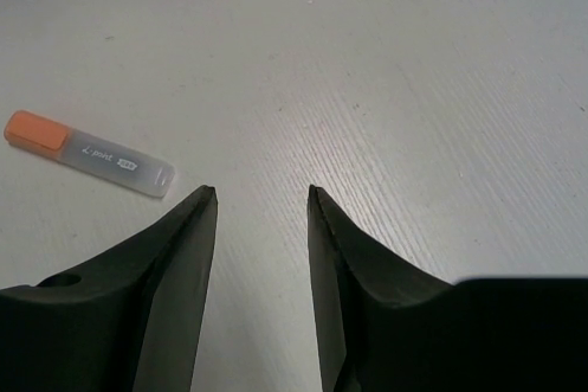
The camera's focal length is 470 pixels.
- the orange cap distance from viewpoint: 30.2 centimeters
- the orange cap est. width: 2.3 centimeters
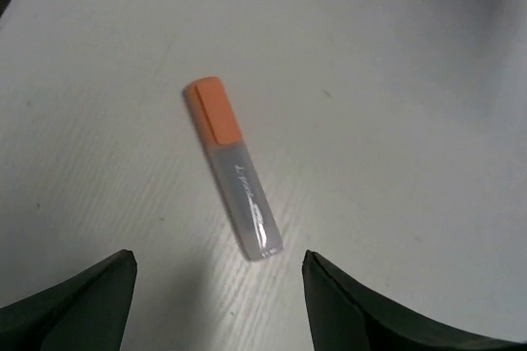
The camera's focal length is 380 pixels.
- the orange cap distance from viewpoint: 22.9 centimeters
